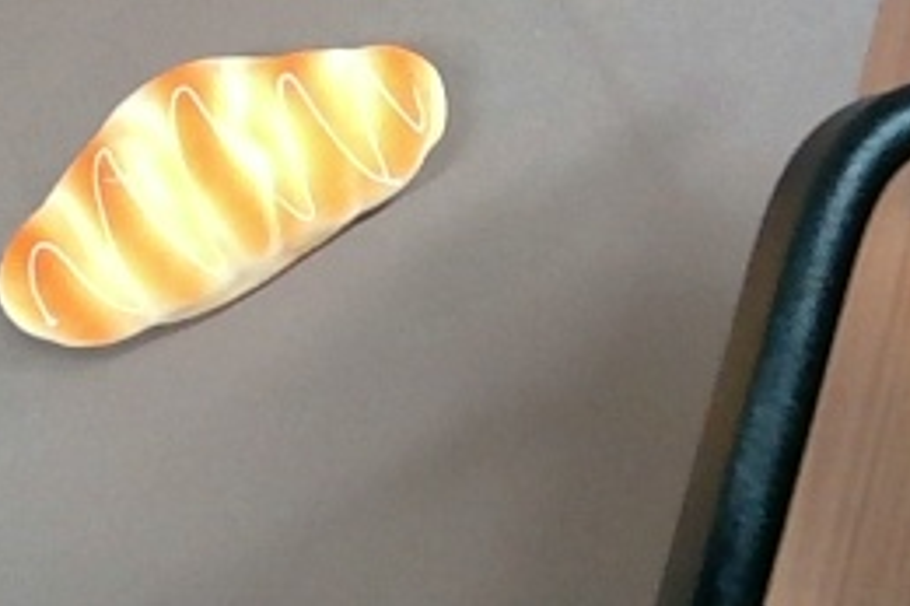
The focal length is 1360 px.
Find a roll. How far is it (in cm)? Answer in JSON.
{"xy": [218, 190], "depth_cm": 39.2}
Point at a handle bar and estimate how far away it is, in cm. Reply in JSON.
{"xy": [824, 317], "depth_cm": 13.0}
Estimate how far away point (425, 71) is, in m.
0.402
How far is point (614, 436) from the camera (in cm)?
39.0
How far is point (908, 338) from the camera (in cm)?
18.5
